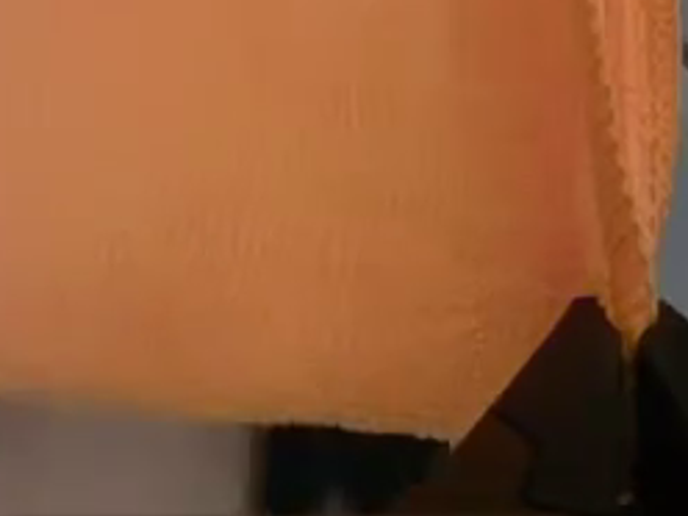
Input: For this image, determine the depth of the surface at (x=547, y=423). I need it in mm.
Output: Somewhere near 71 millimetres.
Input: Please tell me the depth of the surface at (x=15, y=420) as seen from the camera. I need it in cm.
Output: Around 17 centimetres.
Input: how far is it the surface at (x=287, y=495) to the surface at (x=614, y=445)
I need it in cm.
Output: Straight line: 14 centimetres.
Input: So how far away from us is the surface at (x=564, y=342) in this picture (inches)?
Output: I'd estimate 3 inches.
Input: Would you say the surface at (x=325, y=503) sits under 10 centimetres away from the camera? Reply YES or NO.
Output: NO
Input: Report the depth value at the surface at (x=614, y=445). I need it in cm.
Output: I'd say 7 centimetres.
